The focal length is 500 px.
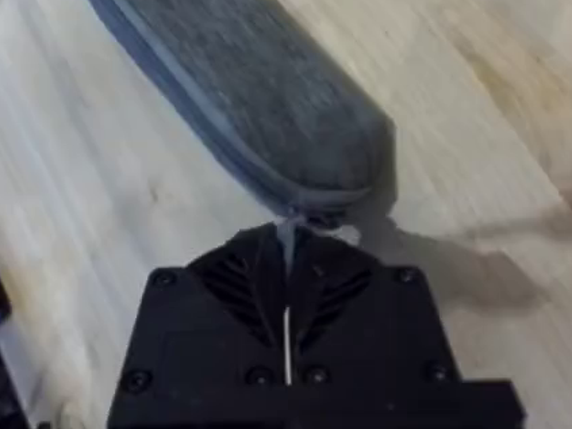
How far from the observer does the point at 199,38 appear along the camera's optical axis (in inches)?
9.83

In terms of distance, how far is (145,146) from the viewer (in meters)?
0.35

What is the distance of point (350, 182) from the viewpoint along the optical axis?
22.5 cm

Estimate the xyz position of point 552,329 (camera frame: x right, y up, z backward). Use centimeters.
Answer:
(12.6, -5.4, -23.5)

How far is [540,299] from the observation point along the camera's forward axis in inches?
9.31

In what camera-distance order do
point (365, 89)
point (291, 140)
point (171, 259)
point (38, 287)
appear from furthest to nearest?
1. point (38, 287)
2. point (171, 259)
3. point (365, 89)
4. point (291, 140)

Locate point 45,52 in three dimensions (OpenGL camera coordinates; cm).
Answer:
(-19.2, 13.0, -39.0)

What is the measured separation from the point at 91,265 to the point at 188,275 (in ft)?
0.81

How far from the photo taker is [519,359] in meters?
0.24

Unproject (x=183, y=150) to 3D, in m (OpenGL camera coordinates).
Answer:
(-0.069, 0.043, -0.331)

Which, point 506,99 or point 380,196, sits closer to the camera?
point 506,99

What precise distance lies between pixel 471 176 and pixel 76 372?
0.34m

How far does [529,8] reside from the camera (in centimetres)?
22.7

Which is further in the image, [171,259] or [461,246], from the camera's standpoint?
[171,259]

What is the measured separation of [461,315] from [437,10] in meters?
0.15

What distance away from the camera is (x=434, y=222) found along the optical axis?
0.26 meters

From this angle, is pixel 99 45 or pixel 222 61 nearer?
pixel 222 61

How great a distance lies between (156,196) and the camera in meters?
0.35

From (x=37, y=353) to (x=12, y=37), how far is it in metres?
0.27

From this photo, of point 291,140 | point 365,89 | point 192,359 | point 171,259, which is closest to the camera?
point 192,359

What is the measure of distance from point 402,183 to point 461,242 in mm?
43

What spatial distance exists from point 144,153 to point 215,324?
0.23 m

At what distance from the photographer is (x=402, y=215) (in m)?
0.26
